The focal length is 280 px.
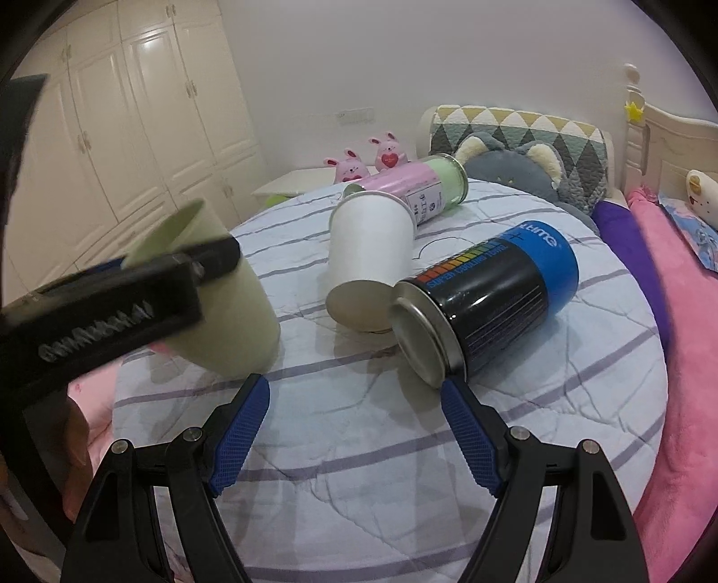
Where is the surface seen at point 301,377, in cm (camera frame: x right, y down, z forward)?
(-3.3, 4.4, 16.9)

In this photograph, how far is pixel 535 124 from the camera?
614 mm

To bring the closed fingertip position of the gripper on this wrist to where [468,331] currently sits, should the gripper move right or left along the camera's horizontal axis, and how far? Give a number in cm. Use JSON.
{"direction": "right", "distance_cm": 4.6}

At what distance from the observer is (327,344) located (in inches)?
7.27

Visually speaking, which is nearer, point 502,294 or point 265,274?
point 502,294

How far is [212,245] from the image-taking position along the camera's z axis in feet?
0.349

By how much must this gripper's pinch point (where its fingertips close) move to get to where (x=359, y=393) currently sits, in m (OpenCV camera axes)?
(0.002, 0.012, 0.022)

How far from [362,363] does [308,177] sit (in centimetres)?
146.6

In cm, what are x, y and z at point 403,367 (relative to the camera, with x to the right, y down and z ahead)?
(2.9, 3.6, 15.9)

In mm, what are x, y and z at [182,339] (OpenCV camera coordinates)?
(-86, 16, 119)

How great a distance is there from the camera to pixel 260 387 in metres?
0.106

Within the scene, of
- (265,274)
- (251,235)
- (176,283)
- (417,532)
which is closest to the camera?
(176,283)

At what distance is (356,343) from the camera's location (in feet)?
0.592

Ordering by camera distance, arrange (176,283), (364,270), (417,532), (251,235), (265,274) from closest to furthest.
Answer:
(176,283)
(417,532)
(364,270)
(265,274)
(251,235)

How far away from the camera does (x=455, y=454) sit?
112mm

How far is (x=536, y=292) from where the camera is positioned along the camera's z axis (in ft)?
0.379

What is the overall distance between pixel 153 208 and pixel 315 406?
1.812m

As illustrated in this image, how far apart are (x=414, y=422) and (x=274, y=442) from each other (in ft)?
0.253

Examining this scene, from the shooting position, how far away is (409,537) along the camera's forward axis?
8.7 cm

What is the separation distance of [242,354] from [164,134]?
73.10 inches

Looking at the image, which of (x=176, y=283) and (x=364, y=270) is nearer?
(x=176, y=283)

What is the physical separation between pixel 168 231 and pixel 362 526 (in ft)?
0.644

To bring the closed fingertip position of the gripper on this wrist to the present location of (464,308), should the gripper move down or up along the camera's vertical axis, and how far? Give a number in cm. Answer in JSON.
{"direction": "up", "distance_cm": 3.6}

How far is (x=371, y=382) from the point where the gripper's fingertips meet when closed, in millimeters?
29

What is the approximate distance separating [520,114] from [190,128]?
5.914 ft

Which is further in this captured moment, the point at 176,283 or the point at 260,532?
the point at 260,532

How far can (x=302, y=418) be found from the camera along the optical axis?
0.146 m
